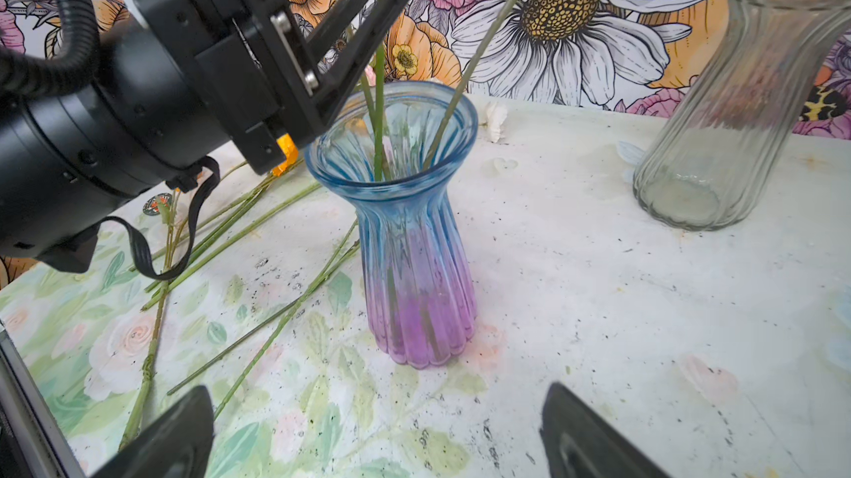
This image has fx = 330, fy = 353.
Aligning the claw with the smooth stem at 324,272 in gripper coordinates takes 0.060 m to the left and 0.158 m down.
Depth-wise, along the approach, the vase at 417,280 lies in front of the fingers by 0.127 m.
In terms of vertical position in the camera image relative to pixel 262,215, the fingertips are further down.
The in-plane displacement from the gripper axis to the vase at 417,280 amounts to 0.031 m to the right and 0.058 m down.
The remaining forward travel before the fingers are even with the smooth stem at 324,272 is 0.272 m.
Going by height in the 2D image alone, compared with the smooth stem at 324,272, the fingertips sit lower.
